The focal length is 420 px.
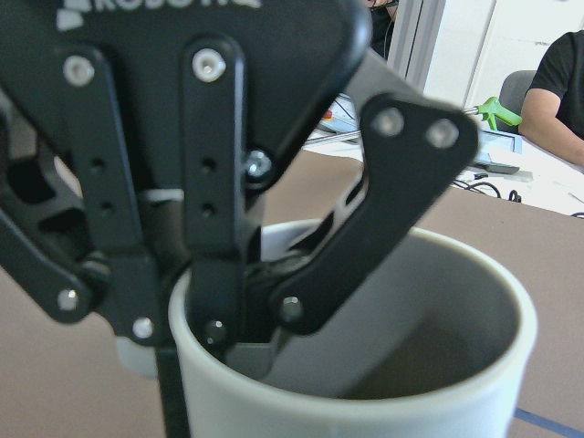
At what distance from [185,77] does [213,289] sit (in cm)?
4.7

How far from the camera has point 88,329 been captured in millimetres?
379

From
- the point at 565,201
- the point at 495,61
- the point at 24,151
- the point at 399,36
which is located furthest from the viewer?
the point at 495,61

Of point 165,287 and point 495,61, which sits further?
point 495,61

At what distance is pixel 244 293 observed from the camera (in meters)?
0.101

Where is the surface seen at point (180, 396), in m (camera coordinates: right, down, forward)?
(-0.029, 0.046, 0.108)

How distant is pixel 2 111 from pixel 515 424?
39.0 centimetres

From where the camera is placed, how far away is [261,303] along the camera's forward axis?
10.1cm

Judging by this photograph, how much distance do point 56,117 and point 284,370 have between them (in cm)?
9.8

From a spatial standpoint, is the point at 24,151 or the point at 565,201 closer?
the point at 24,151

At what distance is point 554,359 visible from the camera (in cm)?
39.6

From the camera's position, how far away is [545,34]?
2056 millimetres

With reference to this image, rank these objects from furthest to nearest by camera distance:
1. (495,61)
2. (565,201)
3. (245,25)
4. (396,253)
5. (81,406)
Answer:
(495,61)
(565,201)
(81,406)
(396,253)
(245,25)

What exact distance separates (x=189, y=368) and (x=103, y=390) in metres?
0.295

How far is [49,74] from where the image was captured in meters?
0.088

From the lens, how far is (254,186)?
9.5 cm

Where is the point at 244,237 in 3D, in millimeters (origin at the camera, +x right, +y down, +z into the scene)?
(-11, 5, 97)

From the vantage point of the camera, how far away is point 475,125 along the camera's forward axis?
0.084m

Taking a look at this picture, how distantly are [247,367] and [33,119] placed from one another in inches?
2.97

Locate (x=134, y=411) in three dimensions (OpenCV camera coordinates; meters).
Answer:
(-0.120, 0.146, 0.318)

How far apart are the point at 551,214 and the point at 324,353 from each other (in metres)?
0.623

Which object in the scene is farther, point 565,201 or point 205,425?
point 565,201

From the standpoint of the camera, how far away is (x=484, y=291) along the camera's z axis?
0.375 feet
